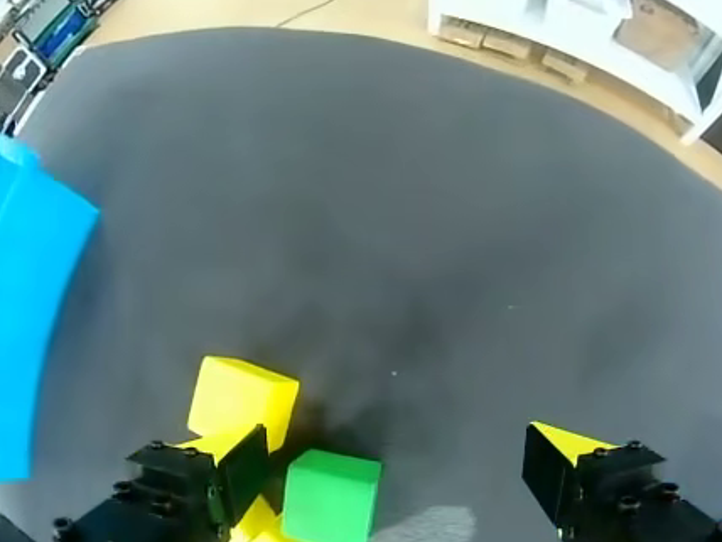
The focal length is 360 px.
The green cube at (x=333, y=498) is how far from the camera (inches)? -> about 3.8 inches
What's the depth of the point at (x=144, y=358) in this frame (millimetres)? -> about 154 millimetres
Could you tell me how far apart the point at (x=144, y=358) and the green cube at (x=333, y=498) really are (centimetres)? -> about 12.0 centimetres
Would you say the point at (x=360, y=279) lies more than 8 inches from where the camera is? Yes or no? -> no
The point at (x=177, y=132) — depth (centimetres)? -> about 19.5 centimetres
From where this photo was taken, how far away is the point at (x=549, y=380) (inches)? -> about 4.8 inches
